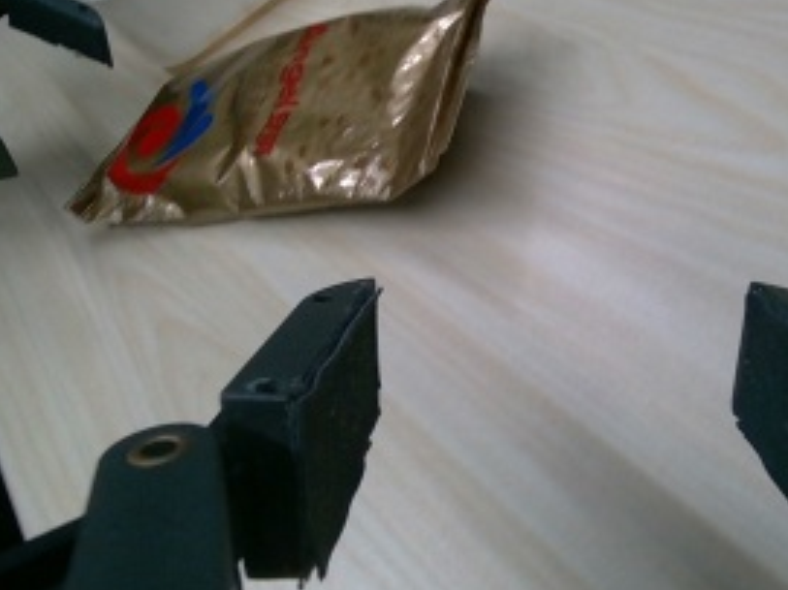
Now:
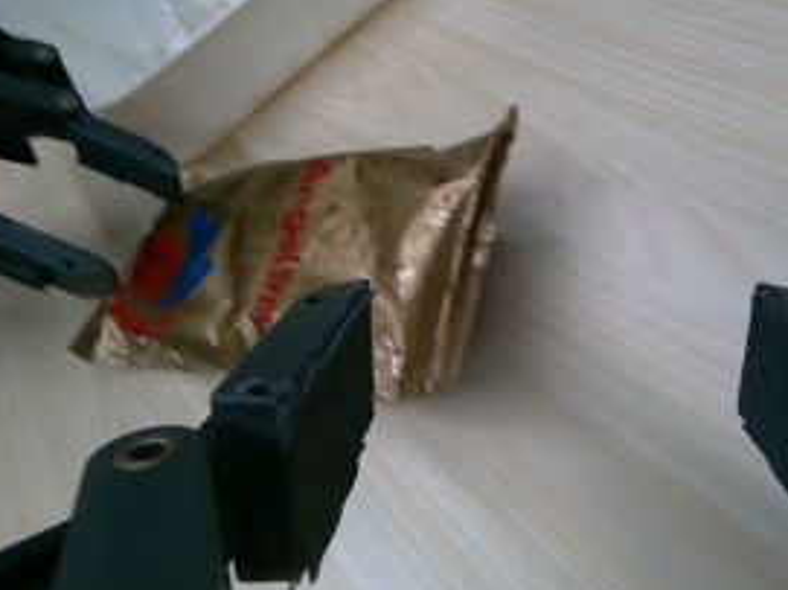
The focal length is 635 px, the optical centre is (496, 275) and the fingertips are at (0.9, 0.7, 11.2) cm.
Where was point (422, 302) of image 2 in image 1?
[414, 117]
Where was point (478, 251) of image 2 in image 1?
[464, 71]
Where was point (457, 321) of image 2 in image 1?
[445, 120]
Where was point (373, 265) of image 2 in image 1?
[367, 99]
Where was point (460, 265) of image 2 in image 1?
[449, 78]
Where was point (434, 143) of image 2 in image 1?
[423, 3]
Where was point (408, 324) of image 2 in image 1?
[401, 136]
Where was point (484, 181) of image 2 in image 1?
[468, 15]
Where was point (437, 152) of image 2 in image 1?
[426, 7]
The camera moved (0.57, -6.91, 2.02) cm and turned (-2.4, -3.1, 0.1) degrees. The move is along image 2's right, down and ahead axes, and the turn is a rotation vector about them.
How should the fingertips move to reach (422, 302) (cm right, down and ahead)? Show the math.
In image 1: (414, 117)
Lens distortion: small
Corrected for the turn = (414, 117) rotated by (2.4, 3.1, -0.1) degrees = (448, 90)
Shift in y = 90 − 302 = -212 px
Pixels from centre = 90 − 275 = -185 px
Depth = (focal length × move down − pixels from centre × move ahead) ÷ shift = (635 × (-6.91) − (-185) × 2.02) ÷ (-212) = (-4387.85 − (-373.7)) ÷ (-212) = -4014.15 ÷ (-212) = 18.9 cm
Right of the camera = (x − centre x) × depth ÷ focal length = (422 − 496) × 18.9 ÷ 635 = -2.2 cm
Down from the camera = (y − centre y) × depth ÷ focal length = (302 − 275) × 18.9 ÷ 635 = 0.8 cm
Offset = (right, down, depth) − fingertips = (-2.2, 0.8, 18.9) − (0.9, 0.7, 11.2) = (-3.1, 0.1, 7.7) cm
Between the fingers? no
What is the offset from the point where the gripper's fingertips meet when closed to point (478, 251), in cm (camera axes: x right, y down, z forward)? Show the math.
In image 1: (464, 71)
Lens distortion: small
Corrected for the turn = (464, 71) rotated by (2.4, 3.1, -0.1) degrees = (498, 42)
Shift in y = 42 − 251 = -209 px
Pixels from centre = 42 − 275 = -233 px
Depth = (focal length × move down − pixels from centre × move ahead) ÷ shift = (635 × (-6.91) − (-233) × 2.02) ÷ (-209) = (-4387.85 − (-470.66)) ÷ (-209) = -3917.19 ÷ (-209) = 18.7 cm
Right of the camera = (x − centre x) × depth ÷ focal length = (478 − 496) × 18.7 ÷ 635 = -0.5 cm
Down from the camera = (y − centre y) × depth ÷ focal length = (251 − 275) × 18.7 ÷ 635 = -0.7 cm
Offset = (right, down, depth) − fingertips = (-0.5, -0.7, 18.7) − (0.9, 0.7, 11.2) = (-1.4, -1.4, 7.5) cm
Between the fingers? no
